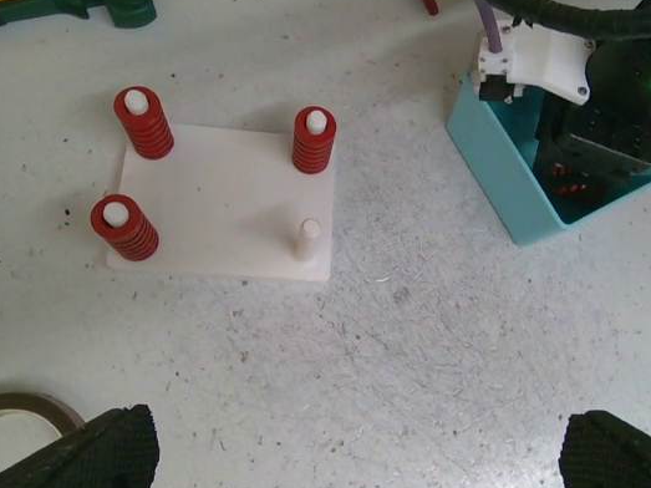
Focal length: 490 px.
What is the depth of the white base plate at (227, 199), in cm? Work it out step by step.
True span ≈ 11.8 cm
Edges: (218, 275), (226, 129)
Apparent span = √((226 − 218)² + (275 − 129)²) = 146 px
Distance = focal length × true span / apparent span = 490 × 11.8 / 146 = 39.6 cm
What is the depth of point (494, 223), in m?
0.42
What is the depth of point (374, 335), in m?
0.37
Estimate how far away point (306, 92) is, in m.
0.42
